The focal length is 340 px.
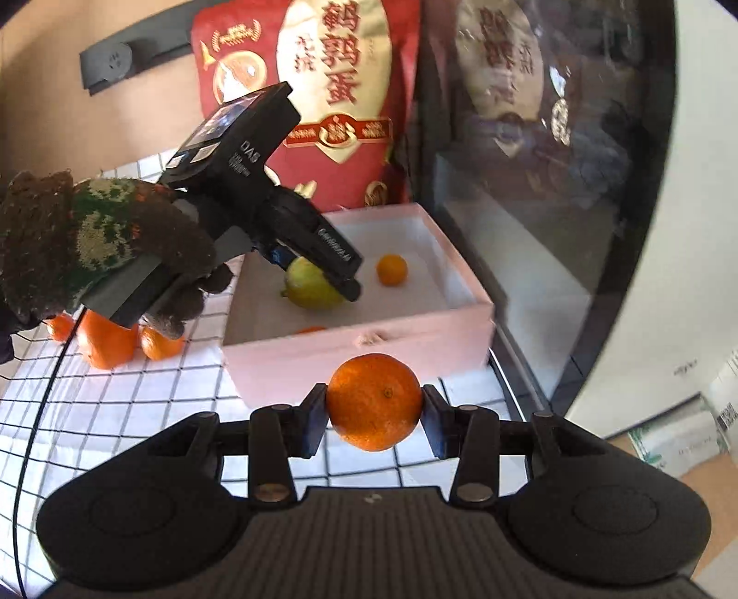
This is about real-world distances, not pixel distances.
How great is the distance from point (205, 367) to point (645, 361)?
0.335m

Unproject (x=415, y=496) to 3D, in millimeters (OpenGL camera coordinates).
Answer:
(8, -34, -56)

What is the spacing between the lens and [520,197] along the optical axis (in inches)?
8.14

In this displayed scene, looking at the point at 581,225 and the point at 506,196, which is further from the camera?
the point at 506,196

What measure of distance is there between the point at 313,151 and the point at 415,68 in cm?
14.5

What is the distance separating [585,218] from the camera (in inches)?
5.25

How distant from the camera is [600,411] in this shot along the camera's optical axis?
15.6 centimetres

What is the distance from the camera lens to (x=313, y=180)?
0.362m

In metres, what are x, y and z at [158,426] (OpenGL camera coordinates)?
(-0.181, -0.099, -0.238)

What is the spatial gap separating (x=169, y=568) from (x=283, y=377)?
0.210m

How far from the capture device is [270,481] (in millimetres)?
59

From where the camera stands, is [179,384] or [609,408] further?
[179,384]

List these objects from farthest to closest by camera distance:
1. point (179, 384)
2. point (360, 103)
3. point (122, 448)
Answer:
point (360, 103), point (179, 384), point (122, 448)

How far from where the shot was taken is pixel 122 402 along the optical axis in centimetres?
25.6

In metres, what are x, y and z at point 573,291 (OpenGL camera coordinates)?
(0.099, 0.009, -0.150)

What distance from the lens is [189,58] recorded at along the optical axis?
335mm

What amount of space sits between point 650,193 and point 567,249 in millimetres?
68

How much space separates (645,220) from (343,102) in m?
0.312

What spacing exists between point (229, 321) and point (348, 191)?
0.672 ft

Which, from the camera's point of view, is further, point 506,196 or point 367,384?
point 506,196

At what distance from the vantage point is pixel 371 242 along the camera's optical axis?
395mm

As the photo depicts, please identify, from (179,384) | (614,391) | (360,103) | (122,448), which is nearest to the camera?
(614,391)

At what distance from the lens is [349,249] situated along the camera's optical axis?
0.818ft
